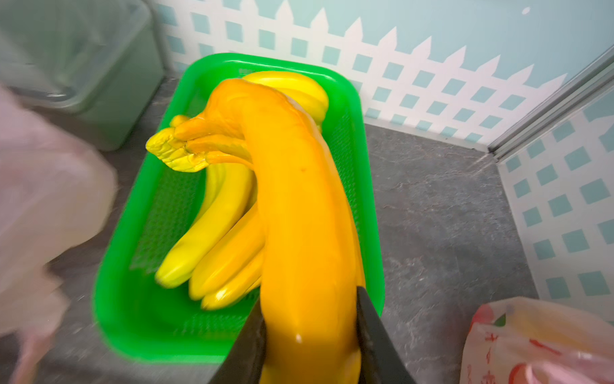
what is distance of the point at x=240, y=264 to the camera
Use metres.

0.236 metres.

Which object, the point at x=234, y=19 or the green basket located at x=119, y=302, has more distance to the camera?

The point at x=234, y=19.

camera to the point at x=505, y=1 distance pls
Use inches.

12.6 inches.

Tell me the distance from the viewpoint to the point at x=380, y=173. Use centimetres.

42.5 centimetres.

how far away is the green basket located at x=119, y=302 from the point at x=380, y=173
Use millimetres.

398 millimetres.

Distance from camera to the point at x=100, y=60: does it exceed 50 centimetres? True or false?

False.

